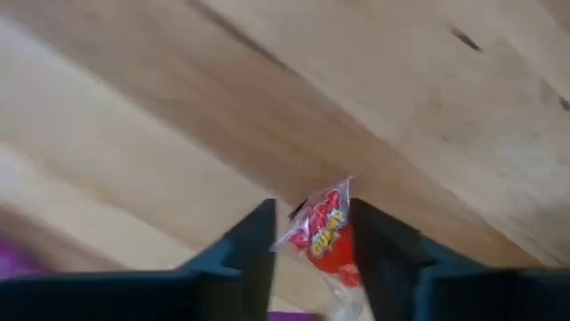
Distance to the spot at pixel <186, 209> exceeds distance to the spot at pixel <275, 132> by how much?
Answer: 2.3 cm.
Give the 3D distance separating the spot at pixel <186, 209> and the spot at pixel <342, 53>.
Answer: ~9.0 cm
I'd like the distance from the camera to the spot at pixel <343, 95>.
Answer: Around 9.4 cm.
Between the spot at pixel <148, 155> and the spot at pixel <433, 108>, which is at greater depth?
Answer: The spot at pixel <148, 155> is further.
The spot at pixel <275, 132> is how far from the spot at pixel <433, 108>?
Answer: 5.3 cm
